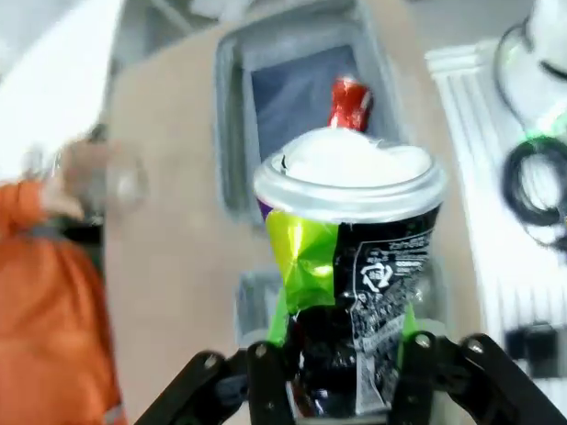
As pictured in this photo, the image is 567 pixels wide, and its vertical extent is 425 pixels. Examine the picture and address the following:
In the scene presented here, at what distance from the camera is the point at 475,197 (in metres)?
0.49

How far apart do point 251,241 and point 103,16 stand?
81.7cm

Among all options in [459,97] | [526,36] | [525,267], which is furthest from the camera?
[459,97]

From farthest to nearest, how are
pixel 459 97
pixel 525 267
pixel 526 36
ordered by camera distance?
1. pixel 459 97
2. pixel 525 267
3. pixel 526 36

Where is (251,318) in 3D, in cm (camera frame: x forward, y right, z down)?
(35.7, -3.6, 11.8)

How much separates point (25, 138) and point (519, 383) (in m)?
1.15

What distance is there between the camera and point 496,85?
1.632ft

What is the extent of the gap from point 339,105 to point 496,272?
36.7 cm

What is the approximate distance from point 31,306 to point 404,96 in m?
0.67

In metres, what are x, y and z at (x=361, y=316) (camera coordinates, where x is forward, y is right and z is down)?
(0.110, 0.027, 0.036)

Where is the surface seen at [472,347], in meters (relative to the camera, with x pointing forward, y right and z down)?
(0.089, 0.061, 0.043)

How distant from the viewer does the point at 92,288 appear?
54.0cm

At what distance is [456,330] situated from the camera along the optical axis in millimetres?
345

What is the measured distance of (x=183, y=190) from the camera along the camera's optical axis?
0.52m

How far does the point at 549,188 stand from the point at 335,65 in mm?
408

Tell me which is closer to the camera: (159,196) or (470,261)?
(470,261)

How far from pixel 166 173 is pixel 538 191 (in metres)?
0.63

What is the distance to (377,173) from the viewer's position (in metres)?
0.11

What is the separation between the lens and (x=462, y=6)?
3.562 ft

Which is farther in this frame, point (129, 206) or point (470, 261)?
point (129, 206)

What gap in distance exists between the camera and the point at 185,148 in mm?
530

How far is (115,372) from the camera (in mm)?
517
